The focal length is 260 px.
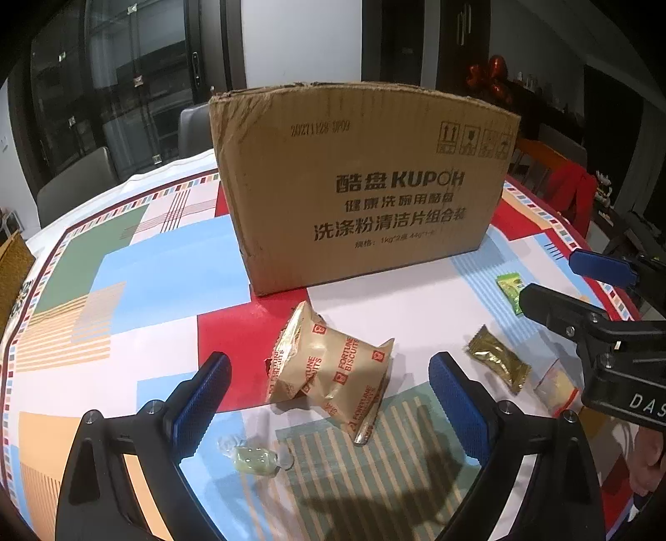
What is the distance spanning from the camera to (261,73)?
2.917 feet

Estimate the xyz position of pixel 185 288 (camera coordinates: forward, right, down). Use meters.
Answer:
(0.216, -0.137, 0.005)

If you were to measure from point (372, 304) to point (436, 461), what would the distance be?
130 mm

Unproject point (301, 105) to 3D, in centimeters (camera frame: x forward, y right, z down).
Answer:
(10.8, -1.4, -9.1)

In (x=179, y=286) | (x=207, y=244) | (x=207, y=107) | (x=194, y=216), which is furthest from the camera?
(x=207, y=107)

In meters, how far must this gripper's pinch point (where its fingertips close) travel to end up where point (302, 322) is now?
0.027

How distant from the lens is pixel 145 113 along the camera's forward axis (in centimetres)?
88.9

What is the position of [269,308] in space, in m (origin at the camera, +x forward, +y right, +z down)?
(0.201, -0.048, 0.020)

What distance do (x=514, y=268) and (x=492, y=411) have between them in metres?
0.232

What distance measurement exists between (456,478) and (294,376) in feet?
0.403

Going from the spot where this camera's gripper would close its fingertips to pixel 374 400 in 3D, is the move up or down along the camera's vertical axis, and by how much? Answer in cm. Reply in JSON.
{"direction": "down", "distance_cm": 3.4}

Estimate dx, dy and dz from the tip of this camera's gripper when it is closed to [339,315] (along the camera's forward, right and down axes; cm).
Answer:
(6.7, 0.7, -1.0)

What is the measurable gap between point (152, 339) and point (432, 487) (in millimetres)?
237

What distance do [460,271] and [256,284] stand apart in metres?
0.189

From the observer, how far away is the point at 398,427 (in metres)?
0.139

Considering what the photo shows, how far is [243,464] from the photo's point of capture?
0.116 metres

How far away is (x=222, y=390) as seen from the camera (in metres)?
0.098

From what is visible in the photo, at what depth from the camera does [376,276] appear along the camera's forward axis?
223mm

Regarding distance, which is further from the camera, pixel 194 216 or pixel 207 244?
pixel 194 216

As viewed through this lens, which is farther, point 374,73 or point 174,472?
point 374,73

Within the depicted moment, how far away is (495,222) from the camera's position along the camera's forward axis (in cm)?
28.8

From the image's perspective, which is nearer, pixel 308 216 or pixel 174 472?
pixel 174 472

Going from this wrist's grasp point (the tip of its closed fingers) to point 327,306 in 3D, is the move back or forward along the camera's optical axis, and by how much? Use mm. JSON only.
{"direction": "forward", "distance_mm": 73}

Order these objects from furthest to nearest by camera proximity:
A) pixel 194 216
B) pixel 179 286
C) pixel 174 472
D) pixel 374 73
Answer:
pixel 374 73, pixel 194 216, pixel 179 286, pixel 174 472

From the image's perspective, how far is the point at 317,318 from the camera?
155 mm

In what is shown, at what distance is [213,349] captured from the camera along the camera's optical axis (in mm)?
176

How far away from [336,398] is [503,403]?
0.084 metres
